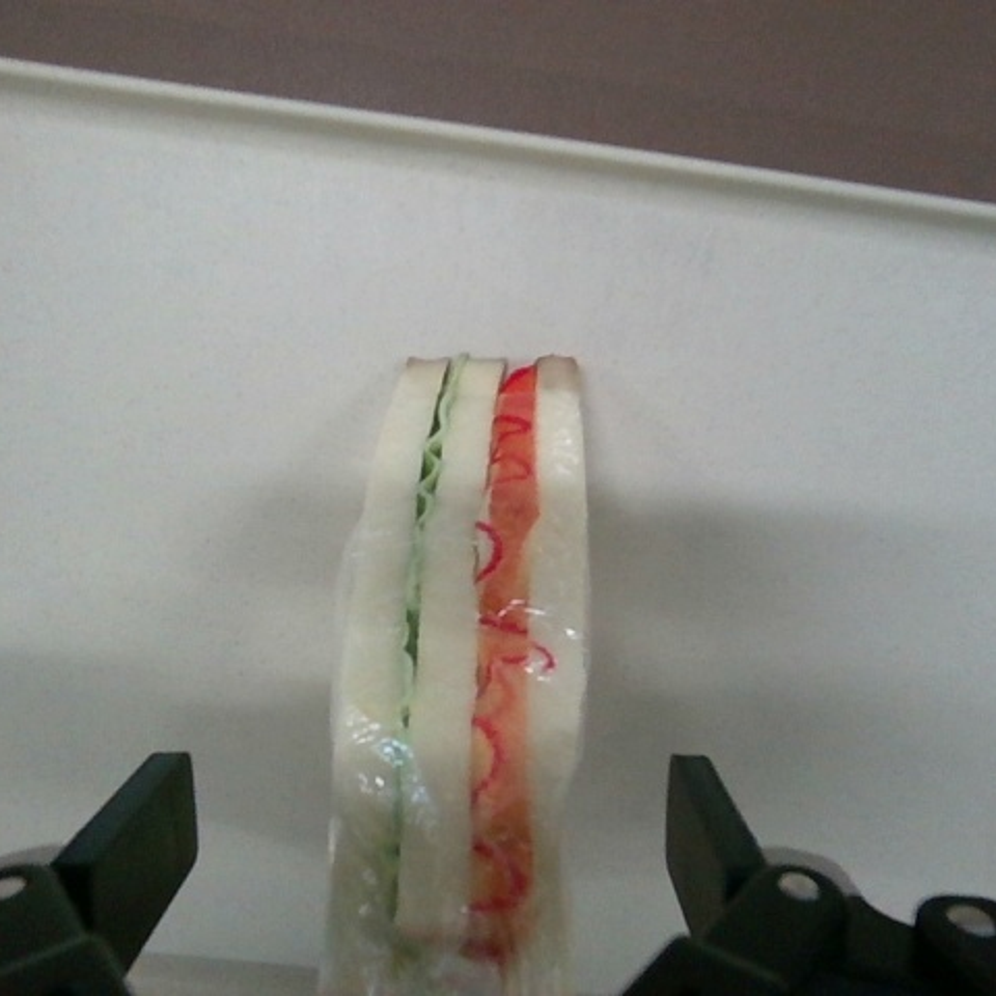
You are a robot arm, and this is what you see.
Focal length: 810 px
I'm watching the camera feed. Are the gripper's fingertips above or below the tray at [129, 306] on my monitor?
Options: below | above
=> below
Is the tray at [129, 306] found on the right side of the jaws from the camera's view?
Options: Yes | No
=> No
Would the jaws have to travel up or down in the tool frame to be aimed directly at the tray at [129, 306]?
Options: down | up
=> up
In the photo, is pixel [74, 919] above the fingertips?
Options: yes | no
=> no
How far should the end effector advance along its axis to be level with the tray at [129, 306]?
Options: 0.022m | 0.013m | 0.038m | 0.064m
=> 0.064m
